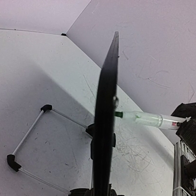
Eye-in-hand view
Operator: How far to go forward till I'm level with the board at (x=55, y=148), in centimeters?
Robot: 15.2 cm
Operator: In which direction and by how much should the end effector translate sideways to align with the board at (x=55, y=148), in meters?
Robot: Left 0.080 m
